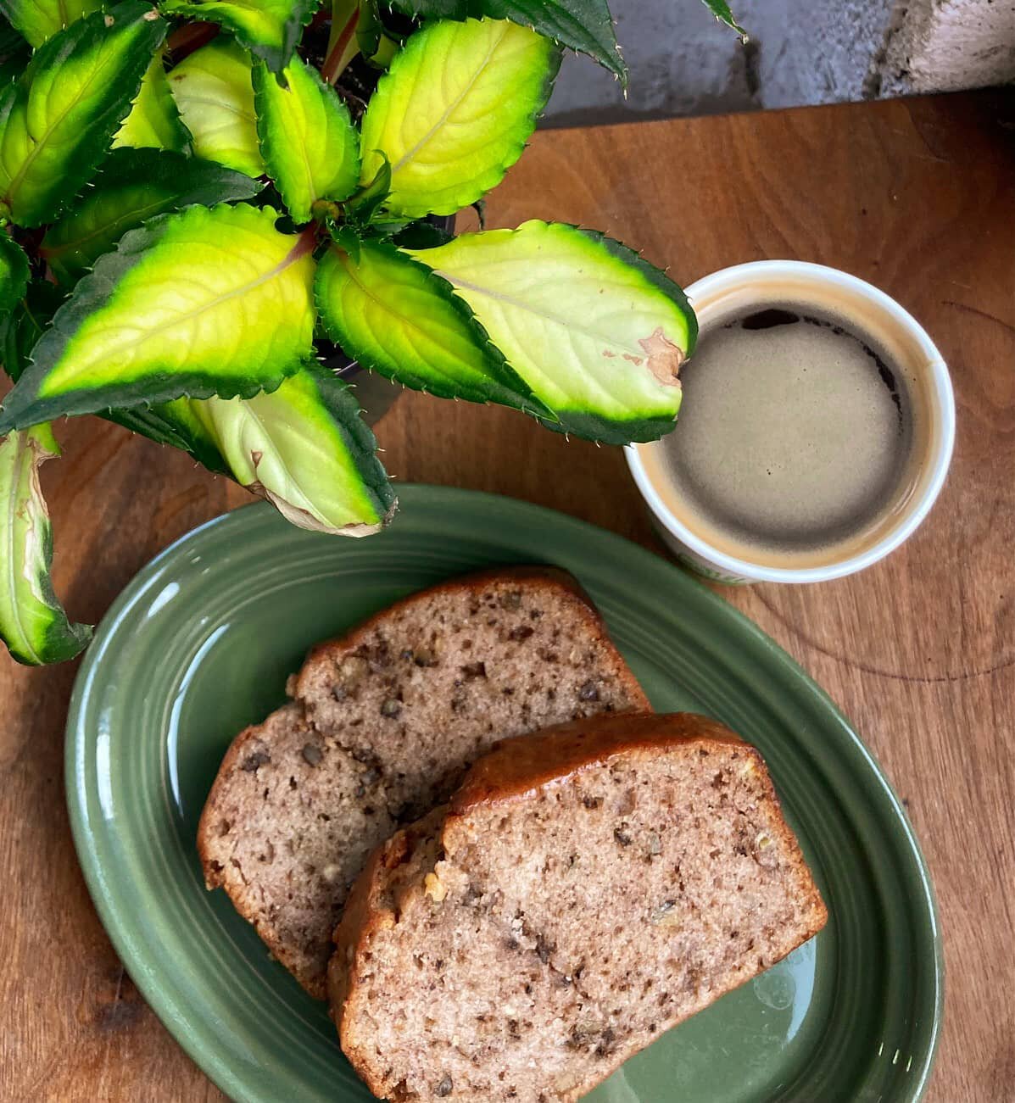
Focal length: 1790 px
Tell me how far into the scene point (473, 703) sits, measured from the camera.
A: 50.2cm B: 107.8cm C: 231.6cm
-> A
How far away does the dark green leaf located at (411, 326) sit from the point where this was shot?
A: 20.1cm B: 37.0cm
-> B
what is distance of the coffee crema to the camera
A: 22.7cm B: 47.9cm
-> B
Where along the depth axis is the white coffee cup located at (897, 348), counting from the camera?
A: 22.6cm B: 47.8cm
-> B
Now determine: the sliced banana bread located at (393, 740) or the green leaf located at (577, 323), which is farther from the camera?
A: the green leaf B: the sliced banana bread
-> B
